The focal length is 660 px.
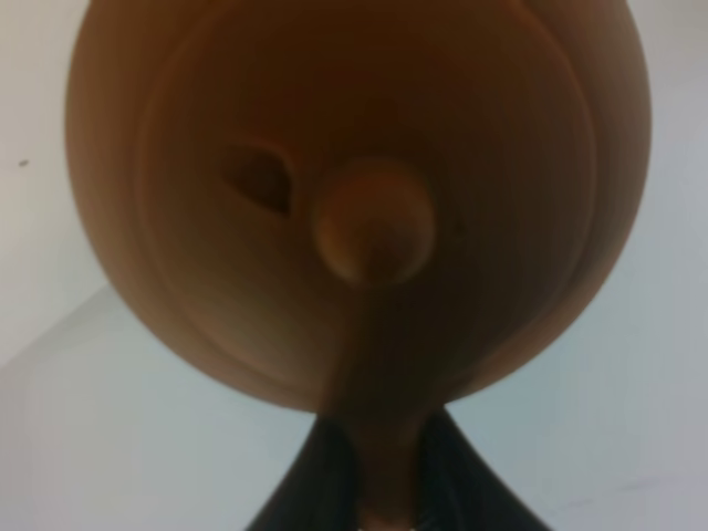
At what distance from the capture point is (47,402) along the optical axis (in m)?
0.316

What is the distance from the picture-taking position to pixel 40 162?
28.6 cm
